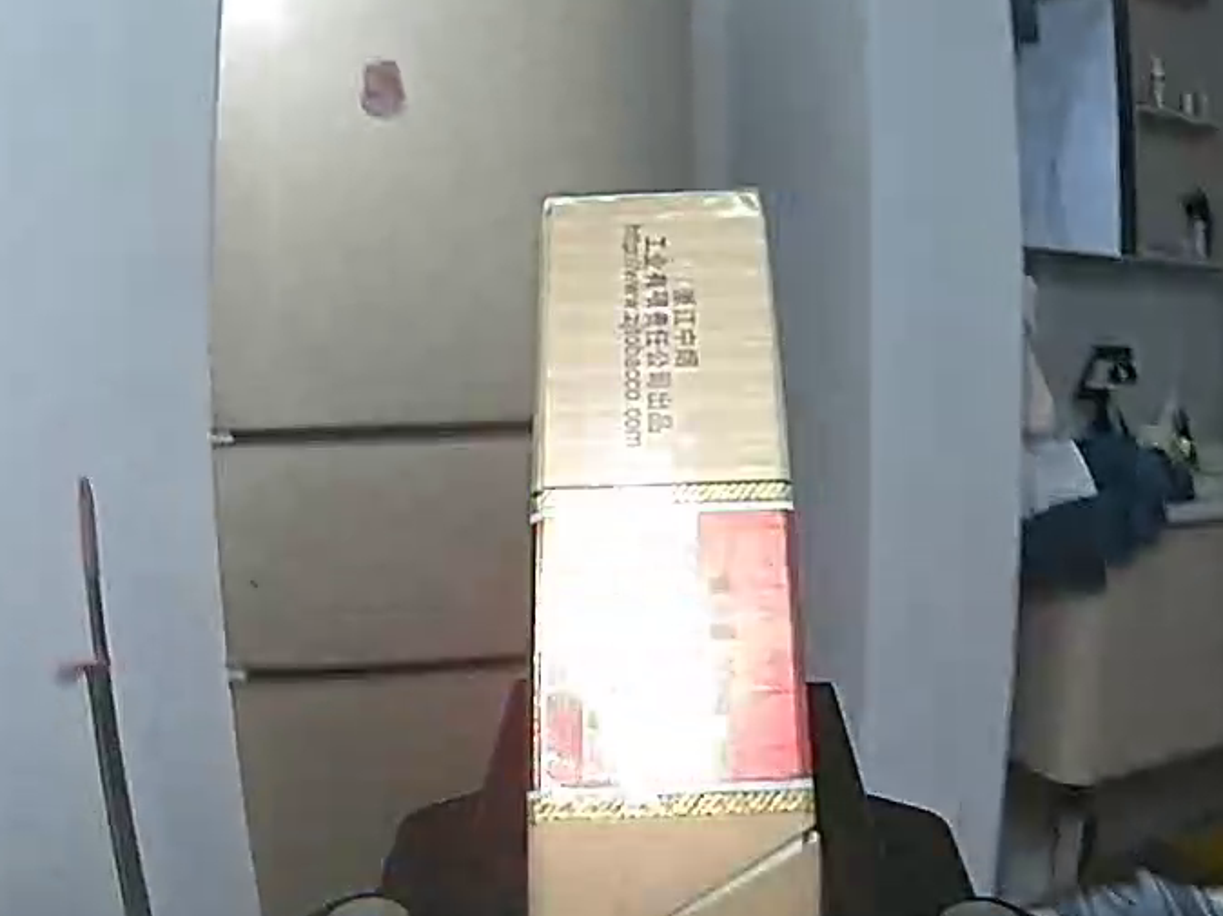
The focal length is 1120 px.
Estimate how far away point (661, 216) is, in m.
0.11
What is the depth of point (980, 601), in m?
1.46
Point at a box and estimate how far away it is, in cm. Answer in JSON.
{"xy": [675, 877], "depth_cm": 8.2}
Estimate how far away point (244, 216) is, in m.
1.05
